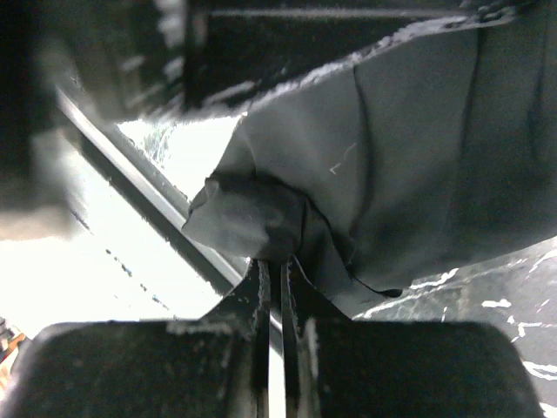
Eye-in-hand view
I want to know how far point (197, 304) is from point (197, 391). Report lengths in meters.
Looks like 0.209 m.
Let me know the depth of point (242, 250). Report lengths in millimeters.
The depth is 134 mm.
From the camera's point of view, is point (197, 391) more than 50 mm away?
No
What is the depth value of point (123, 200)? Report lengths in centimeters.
Roughly 20.5 cm.
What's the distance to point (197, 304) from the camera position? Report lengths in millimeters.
It's about 228 mm away.
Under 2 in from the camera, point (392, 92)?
No
